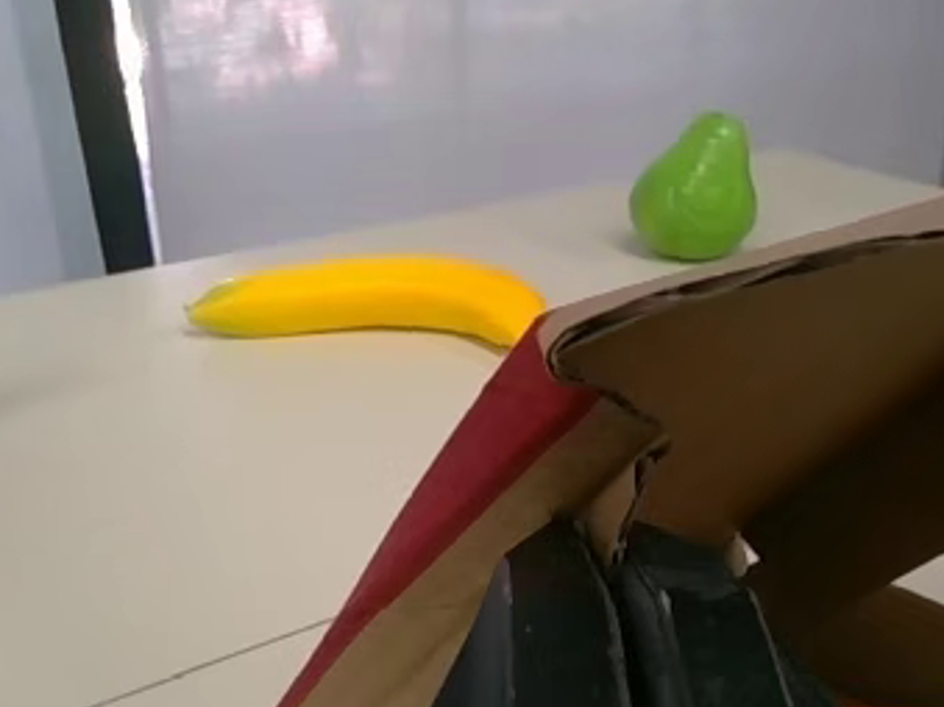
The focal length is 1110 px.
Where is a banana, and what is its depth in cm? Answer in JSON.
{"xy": [441, 293], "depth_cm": 56.3}
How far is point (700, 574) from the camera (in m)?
0.079
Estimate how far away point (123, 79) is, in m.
0.790
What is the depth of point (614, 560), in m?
0.083
